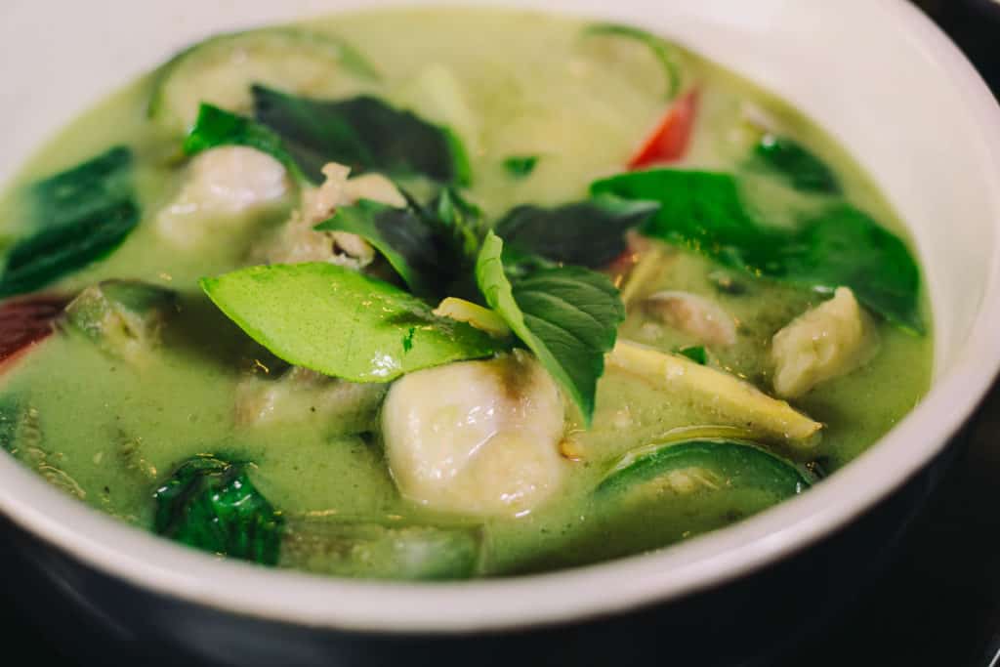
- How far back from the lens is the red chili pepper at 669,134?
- 0.299m
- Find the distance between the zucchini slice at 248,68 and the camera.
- 0.309m
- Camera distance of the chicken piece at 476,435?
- 0.234m
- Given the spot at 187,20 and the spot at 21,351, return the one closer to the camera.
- the spot at 21,351
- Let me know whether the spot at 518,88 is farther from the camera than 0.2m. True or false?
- true
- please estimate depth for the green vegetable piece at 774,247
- 0.270m
